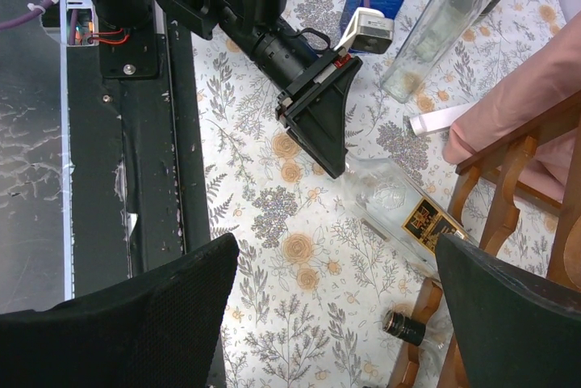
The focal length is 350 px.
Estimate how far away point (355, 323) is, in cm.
46.1
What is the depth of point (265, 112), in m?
0.503
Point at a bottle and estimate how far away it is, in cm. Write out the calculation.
Location: (442, 32)
Edges: (414, 27), (445, 53)
Apparent span = sqrt((445 - 414)**2 + (53 - 27)**2) = 40 px
Actual span ~ 5.3 cm
Distance from the camera = focal length * actual span / apparent span = 350 * 5.3 / 40 = 46.4 cm
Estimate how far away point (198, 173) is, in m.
0.465
